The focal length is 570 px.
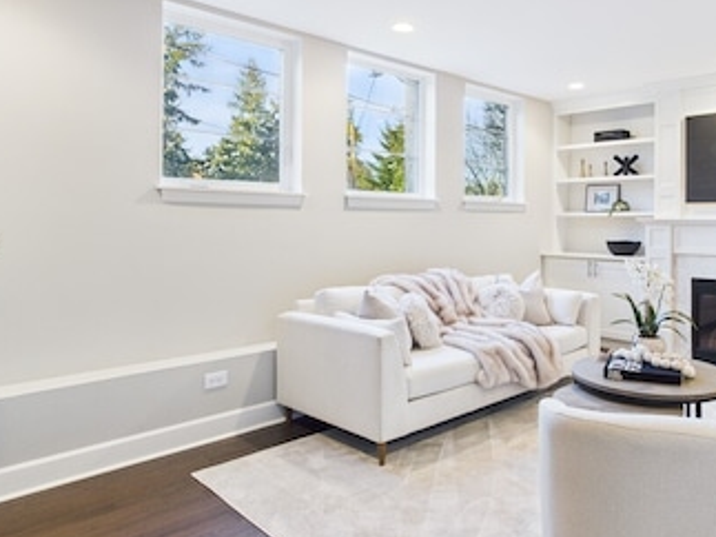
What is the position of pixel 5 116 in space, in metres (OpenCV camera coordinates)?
(-1.63, -0.75, 3.07)

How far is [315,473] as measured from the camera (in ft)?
9.97

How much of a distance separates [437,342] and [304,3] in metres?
2.20

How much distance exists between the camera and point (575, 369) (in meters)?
2.92

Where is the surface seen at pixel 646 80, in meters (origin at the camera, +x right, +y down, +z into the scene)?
(2.64, -1.72, 4.74)

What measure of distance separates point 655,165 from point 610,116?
3.17ft

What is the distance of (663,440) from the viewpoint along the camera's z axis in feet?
4.03

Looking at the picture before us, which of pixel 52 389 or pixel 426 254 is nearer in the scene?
pixel 52 389

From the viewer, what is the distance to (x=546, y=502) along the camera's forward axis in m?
1.48

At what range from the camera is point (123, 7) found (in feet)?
10.9

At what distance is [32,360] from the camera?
3.21 m

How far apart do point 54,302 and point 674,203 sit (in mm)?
4662

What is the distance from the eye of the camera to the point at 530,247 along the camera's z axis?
5.72 metres

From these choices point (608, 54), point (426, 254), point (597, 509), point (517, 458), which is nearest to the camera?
point (597, 509)

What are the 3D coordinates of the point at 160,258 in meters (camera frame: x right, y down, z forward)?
(-1.06, -0.08, 3.53)

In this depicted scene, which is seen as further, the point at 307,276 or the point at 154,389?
the point at 307,276

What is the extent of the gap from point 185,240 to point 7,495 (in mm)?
1433

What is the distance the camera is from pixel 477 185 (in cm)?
539

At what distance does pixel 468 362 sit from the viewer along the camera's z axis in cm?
336

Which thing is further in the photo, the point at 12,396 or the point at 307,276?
the point at 307,276

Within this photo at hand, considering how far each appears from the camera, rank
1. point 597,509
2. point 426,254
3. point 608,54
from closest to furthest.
1. point 597,509
2. point 608,54
3. point 426,254

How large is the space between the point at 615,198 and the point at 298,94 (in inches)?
135

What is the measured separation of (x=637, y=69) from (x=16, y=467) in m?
4.84
